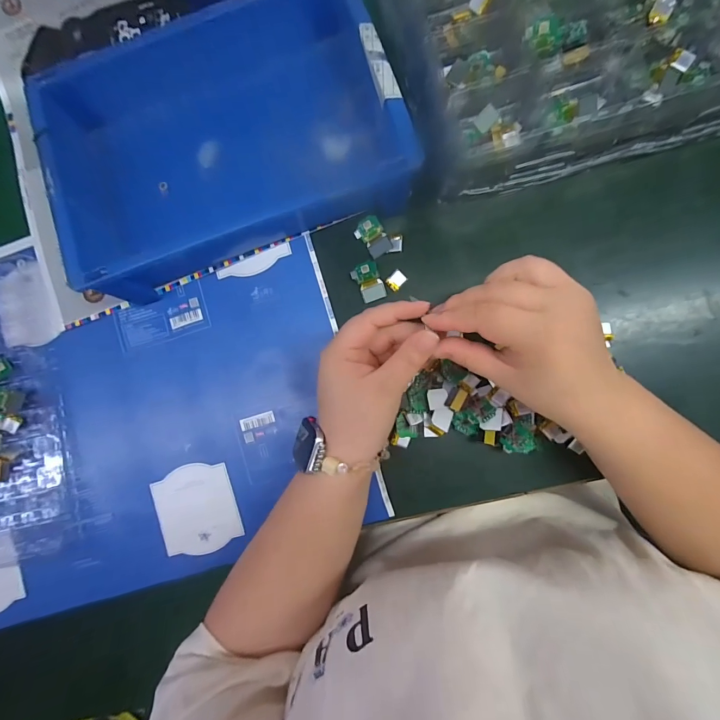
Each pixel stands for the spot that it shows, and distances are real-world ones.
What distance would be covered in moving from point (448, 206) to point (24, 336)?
439mm

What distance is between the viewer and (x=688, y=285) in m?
0.336

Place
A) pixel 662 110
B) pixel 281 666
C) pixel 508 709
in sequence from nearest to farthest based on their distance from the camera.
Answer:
pixel 508 709, pixel 281 666, pixel 662 110

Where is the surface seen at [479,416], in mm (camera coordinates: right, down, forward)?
(103, 49, 319)

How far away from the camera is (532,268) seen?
0.242 m

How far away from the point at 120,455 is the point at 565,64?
21.14 inches

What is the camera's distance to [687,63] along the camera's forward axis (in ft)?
0.978

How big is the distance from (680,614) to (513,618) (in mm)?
84

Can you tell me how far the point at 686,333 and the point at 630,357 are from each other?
0.183 ft

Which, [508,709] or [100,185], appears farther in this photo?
[100,185]

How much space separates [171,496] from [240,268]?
229mm

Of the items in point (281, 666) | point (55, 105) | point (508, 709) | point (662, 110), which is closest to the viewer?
point (508, 709)

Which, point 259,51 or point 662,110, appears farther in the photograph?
point 259,51

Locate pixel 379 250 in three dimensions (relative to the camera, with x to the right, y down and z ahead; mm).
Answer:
(18, -104, 353)

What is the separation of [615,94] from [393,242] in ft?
0.700

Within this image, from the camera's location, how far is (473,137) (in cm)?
31.0

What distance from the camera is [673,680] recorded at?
0.168 meters

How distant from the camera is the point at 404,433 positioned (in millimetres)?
341

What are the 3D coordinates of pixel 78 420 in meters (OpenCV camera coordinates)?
(-0.282, 0.060, 0.370)

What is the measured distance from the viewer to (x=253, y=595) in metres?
0.286

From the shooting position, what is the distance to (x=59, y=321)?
0.374m

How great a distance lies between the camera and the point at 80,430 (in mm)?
370

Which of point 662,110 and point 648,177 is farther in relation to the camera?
point 648,177
